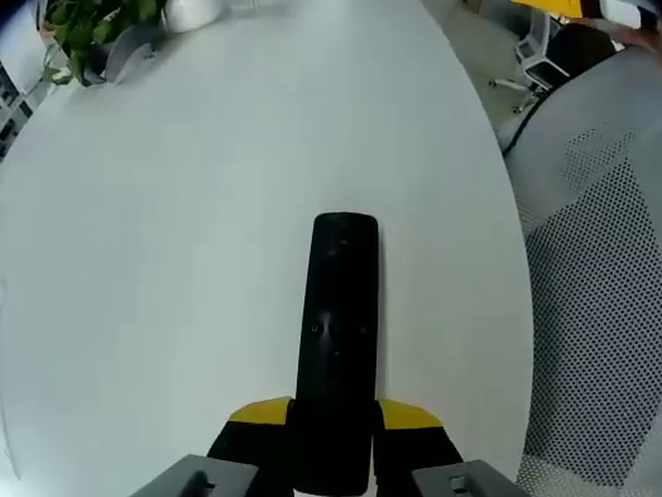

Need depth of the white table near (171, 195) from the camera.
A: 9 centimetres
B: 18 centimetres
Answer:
B
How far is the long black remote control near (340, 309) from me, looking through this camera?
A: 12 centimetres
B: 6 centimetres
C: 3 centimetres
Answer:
A
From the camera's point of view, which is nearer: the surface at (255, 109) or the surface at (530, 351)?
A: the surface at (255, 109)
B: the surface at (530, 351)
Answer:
B
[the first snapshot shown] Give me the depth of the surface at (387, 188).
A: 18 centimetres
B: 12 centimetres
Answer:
A
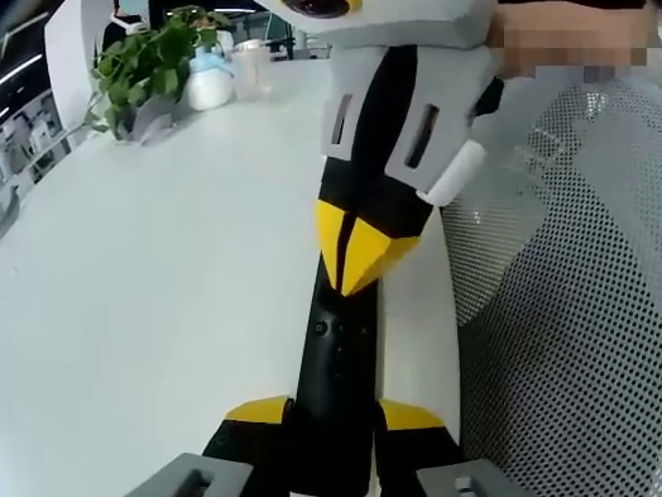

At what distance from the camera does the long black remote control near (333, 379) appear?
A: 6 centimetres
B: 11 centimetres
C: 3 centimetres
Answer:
B
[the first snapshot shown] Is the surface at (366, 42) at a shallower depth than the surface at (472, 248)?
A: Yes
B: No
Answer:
B
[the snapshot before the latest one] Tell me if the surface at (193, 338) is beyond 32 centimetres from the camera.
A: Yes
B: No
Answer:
B
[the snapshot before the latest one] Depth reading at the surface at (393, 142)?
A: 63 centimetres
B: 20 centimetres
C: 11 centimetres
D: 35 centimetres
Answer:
B
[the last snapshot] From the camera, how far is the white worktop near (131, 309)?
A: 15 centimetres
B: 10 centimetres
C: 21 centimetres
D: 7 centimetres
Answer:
A
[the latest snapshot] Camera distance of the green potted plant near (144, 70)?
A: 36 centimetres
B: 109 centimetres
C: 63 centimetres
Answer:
A
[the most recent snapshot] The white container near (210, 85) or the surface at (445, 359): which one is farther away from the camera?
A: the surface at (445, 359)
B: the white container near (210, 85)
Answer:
B
